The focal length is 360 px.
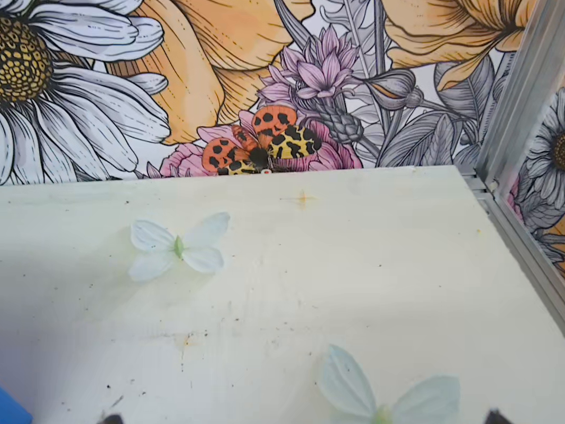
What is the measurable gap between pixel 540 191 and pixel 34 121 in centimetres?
60.3

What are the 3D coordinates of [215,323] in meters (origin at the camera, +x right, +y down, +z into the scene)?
(-0.056, 0.089, 0.307)

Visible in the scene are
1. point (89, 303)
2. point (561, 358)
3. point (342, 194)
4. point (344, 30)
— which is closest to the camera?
point (561, 358)

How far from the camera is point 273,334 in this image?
29.6 centimetres

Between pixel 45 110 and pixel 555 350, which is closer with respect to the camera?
pixel 555 350

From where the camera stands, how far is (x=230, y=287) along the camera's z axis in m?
0.333

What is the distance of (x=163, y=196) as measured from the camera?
43.2cm

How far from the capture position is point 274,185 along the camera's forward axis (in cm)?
43.8

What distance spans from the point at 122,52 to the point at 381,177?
31.9cm

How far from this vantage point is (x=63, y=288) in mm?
341

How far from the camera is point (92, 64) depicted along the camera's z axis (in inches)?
15.81

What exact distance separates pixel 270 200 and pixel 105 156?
224 mm

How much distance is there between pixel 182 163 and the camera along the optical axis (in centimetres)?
47.8

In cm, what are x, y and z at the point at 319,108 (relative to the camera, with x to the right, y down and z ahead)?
(4.6, -11.6, 43.1)

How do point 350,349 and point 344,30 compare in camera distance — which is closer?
point 350,349

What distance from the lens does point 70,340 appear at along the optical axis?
0.303 metres

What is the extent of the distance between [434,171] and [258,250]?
24.6 centimetres

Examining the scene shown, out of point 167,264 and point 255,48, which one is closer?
point 167,264

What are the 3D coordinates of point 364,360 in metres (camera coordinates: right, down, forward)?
(0.066, 0.110, 0.276)

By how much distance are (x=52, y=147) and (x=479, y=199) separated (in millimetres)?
536

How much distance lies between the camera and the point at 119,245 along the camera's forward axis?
37.9 cm

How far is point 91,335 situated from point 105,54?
0.270m

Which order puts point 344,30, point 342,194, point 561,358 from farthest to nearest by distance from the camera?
point 342,194, point 344,30, point 561,358
